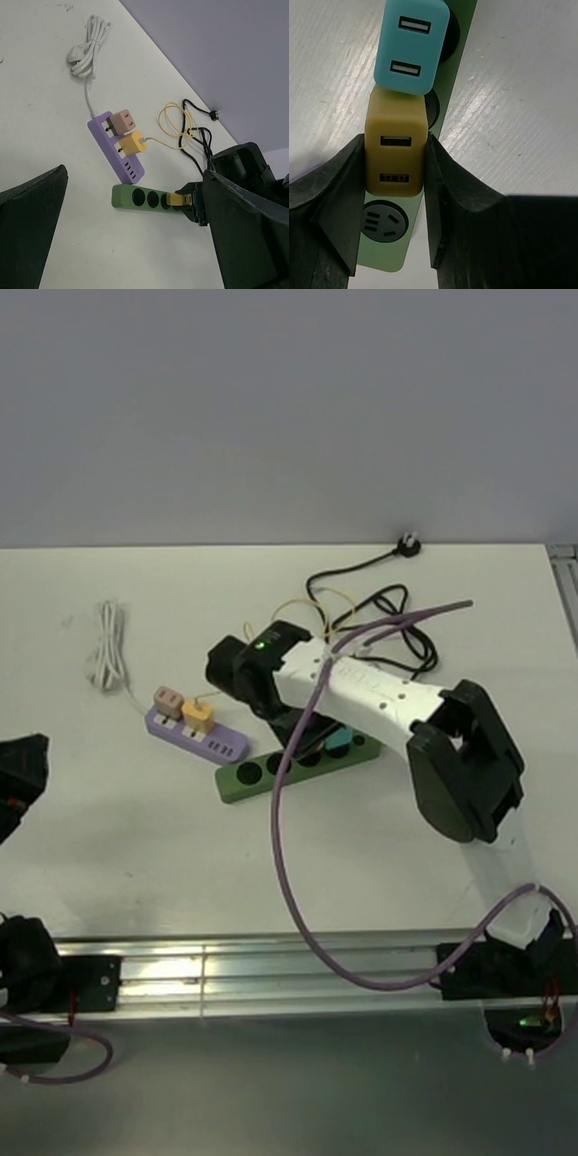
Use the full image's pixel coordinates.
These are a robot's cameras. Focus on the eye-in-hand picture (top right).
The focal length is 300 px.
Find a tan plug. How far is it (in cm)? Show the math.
Position in the image: (397, 129)
Edge pixels: (364, 139), (424, 145)
Size in the image = sqrt((424 - 364)**2 + (145 - 139)**2) = 60 px
Real size ~ 2.6 cm
Depth = focal length * real size / size in the image = 300 * 2.6 / 60 = 13.0 cm
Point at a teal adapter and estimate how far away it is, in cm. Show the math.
Position in the image: (411, 43)
Edge pixels: (380, 35), (441, 49)
Size in the image = sqrt((441 - 380)**2 + (49 - 35)**2) = 63 px
Real size ~ 2.6 cm
Depth = focal length * real size / size in the image = 300 * 2.6 / 63 = 12.4 cm
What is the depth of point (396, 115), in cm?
12.5
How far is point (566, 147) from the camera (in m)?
0.21
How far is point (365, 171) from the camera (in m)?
0.10
